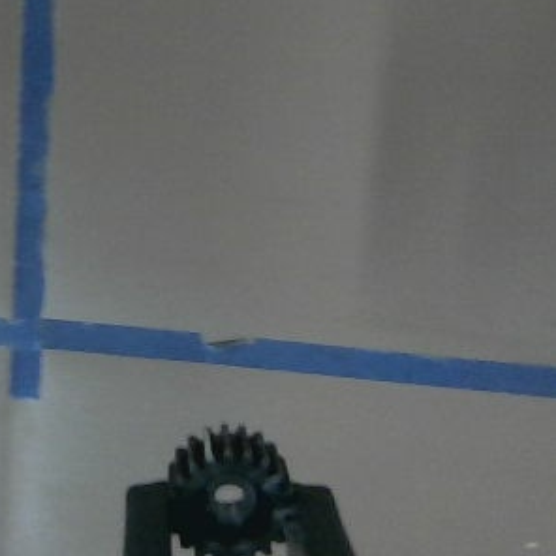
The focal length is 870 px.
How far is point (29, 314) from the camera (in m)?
0.27
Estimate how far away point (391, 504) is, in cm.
27.9
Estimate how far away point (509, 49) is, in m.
0.25
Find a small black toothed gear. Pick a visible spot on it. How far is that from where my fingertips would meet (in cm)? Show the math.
Where the fingertips would meet: at (229, 546), depth ≈ 16.0 cm
Small black toothed gear: at (228, 479), depth ≈ 15.0 cm
Ahead = object depth − fingertip depth = 15.0 − 16.0 = -1.0 cm
Right of the fingertips ≈ -0.1 cm
Down from the fingertips ≈ -1.5 cm
Distance = √(ahead² + right² + down²) = √((-1.0)² + (-0.1)² + (-1.5)²) = 1.8 cm
